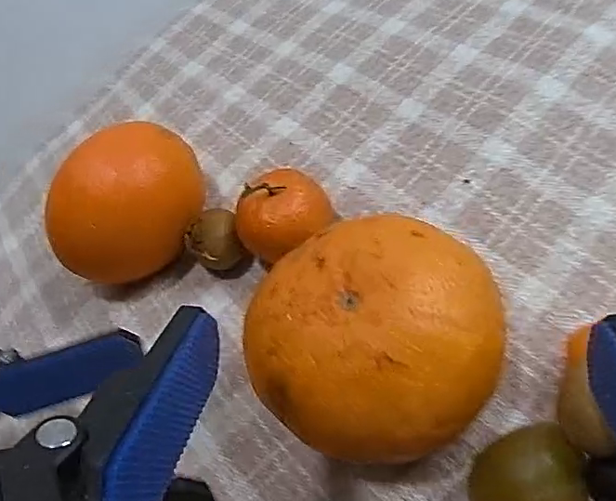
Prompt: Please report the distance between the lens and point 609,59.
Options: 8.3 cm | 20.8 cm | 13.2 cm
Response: 20.8 cm

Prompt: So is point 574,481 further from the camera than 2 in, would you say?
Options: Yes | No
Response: Yes

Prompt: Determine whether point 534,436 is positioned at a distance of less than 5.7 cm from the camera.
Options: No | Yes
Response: No

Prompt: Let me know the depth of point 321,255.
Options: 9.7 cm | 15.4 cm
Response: 15.4 cm

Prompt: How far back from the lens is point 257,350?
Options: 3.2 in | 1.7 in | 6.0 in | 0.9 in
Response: 6.0 in

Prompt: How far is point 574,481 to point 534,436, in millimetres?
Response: 17 mm

